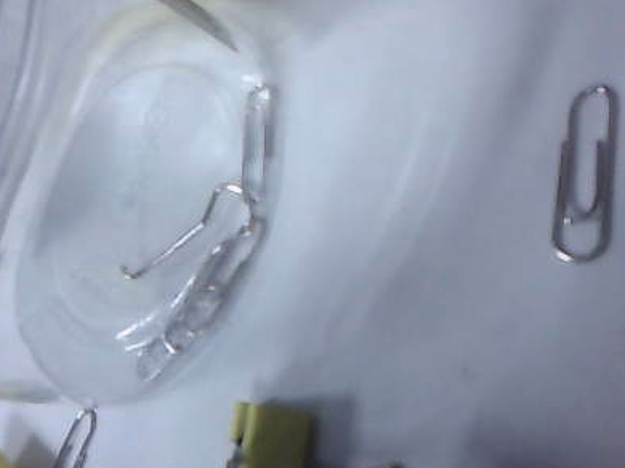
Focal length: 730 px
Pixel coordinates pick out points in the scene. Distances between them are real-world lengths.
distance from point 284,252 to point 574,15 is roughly 7.0cm
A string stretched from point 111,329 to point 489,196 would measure 9.7cm.
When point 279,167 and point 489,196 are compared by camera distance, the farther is point 279,167.
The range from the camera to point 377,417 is 12.7cm.
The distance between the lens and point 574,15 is 12.3cm.
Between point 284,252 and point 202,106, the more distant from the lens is point 202,106.
